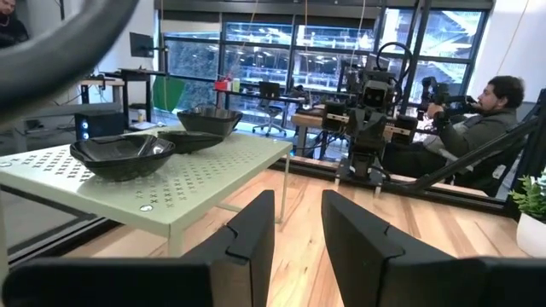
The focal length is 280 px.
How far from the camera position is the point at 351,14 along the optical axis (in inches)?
147.98

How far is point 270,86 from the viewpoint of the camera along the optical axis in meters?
4.020

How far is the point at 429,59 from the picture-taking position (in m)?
3.705

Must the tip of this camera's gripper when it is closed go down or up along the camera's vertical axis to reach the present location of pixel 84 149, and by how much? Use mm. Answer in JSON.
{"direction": "up", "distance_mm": 25}

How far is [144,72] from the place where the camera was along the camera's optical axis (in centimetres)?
365.4

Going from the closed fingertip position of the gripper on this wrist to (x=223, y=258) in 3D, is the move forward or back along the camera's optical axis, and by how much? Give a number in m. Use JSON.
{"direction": "back", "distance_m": 0.053}

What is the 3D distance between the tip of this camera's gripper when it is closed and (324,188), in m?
0.611

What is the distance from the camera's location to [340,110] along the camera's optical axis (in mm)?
600

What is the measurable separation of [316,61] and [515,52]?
2328 millimetres

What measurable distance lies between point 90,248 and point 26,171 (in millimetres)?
181

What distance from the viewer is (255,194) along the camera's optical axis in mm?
629

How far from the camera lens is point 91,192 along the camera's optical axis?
0.230 metres

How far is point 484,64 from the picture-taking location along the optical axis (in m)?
3.338

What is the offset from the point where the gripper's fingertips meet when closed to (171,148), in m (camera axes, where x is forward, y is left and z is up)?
(0.176, 0.117, 0.027)

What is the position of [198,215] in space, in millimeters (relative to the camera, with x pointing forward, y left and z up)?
(231, 64, -50)

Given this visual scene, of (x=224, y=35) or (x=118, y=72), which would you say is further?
(x=224, y=35)

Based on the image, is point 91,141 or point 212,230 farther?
point 212,230

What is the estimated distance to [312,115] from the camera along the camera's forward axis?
2.032m

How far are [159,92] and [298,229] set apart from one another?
4.826 meters

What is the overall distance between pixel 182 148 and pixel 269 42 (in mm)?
4141

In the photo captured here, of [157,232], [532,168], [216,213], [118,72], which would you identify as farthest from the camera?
[118,72]

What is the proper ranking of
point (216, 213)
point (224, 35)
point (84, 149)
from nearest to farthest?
point (84, 149)
point (216, 213)
point (224, 35)

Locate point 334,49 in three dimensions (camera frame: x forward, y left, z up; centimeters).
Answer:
(390.0, -84.8, 150.3)

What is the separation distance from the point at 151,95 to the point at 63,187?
489.6cm

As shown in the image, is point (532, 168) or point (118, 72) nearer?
point (532, 168)

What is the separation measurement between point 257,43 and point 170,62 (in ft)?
5.072

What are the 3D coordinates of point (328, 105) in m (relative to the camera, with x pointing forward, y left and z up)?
(0.608, -0.117, 0.112)
